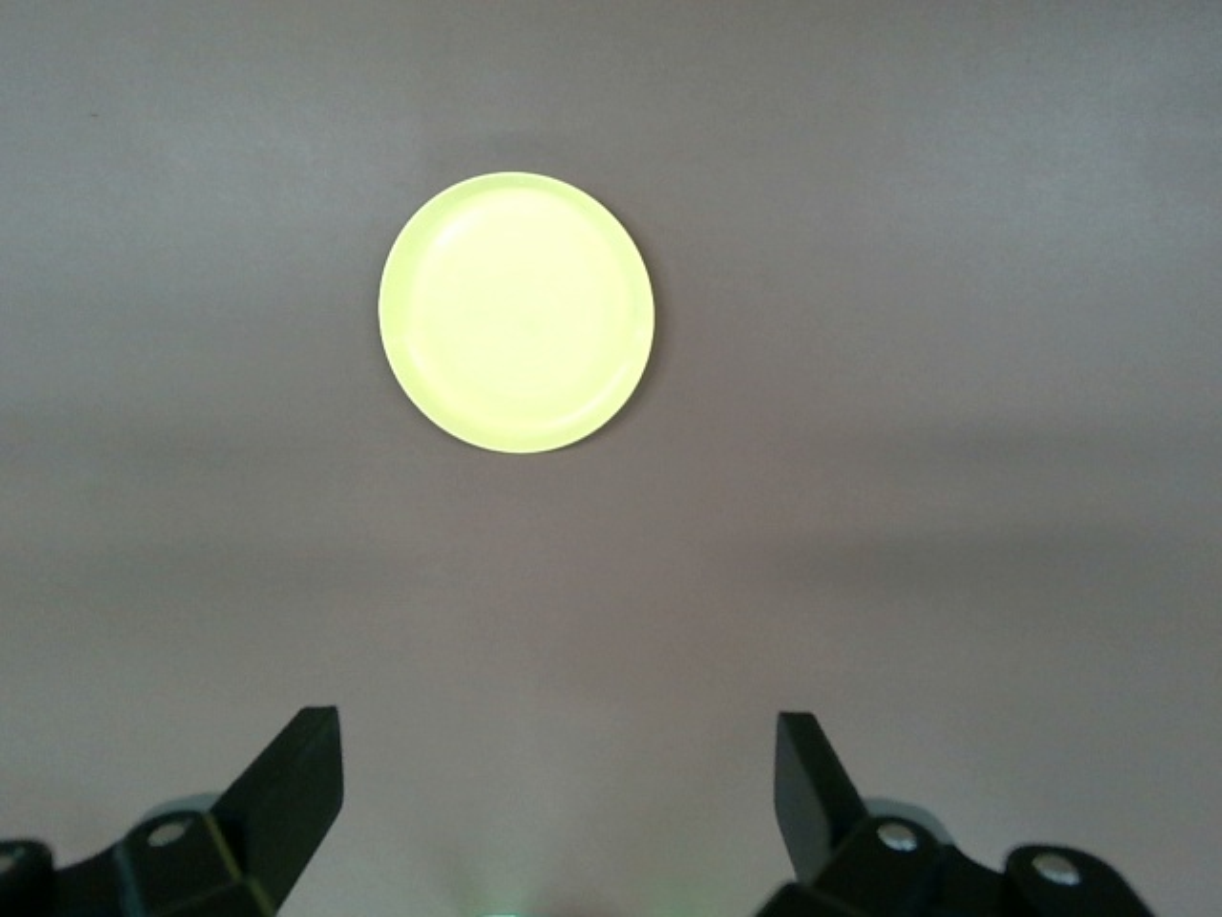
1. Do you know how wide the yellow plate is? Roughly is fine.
Close to 18 cm.
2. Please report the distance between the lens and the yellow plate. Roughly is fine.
It's roughly 50 cm from the lens.
